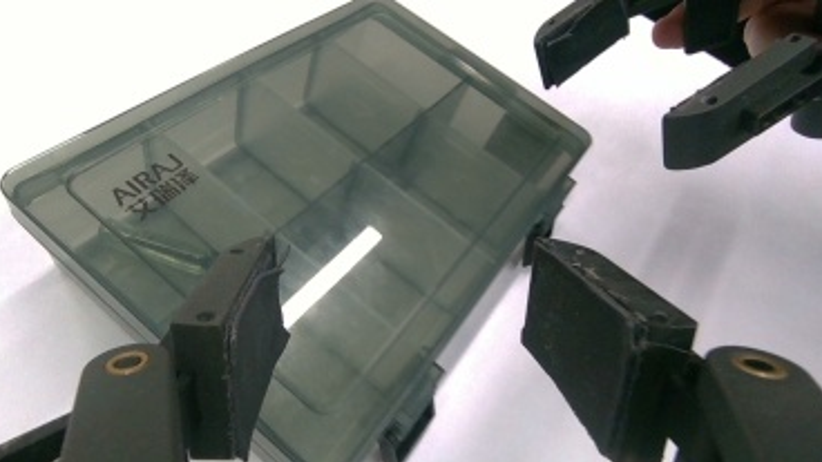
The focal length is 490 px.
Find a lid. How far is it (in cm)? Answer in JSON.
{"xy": [354, 143], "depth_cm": 19.4}
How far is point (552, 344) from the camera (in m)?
0.094
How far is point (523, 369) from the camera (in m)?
0.205
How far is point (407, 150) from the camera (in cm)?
19.8
